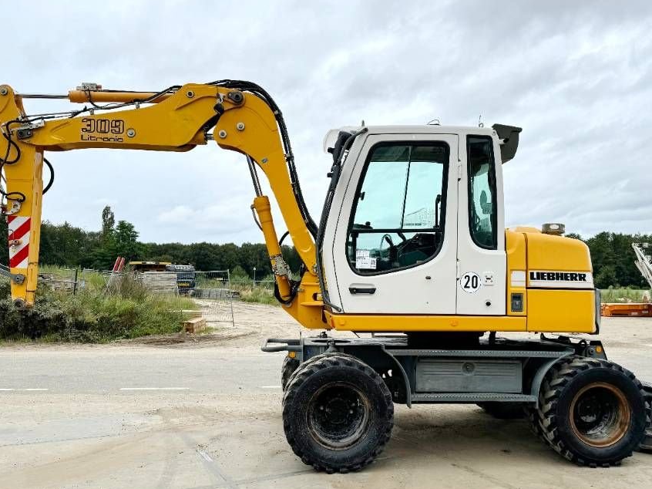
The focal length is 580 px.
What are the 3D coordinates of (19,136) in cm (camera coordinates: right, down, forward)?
(-311, -110, 607)

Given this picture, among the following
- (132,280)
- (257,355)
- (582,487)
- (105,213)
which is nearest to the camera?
(582,487)

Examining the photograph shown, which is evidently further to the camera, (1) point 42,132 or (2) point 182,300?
(2) point 182,300

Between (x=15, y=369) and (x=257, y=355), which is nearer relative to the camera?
(x=15, y=369)

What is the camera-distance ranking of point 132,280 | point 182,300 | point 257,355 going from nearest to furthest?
point 257,355
point 132,280
point 182,300

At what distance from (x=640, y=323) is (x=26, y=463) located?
980 inches

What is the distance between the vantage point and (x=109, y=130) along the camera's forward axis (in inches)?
240

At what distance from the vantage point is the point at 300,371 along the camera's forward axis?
199 inches

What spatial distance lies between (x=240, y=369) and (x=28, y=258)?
5.40 meters

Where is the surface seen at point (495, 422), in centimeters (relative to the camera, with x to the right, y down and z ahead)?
(200, 209, 675)

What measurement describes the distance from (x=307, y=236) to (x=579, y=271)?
269 centimetres

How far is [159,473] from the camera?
479 cm

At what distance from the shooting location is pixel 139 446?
5.57 meters

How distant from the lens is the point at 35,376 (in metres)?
9.67

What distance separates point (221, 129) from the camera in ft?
20.1

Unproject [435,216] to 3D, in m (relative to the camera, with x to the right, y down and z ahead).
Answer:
(1.02, -0.26, 5.41)

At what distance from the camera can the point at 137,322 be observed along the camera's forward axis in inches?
651

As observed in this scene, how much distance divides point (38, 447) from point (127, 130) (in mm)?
3211

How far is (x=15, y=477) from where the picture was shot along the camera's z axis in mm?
4752

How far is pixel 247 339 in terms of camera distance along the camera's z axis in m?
16.3

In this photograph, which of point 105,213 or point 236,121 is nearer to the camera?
point 236,121

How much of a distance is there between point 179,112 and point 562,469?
16.5 feet

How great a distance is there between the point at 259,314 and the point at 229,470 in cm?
2075
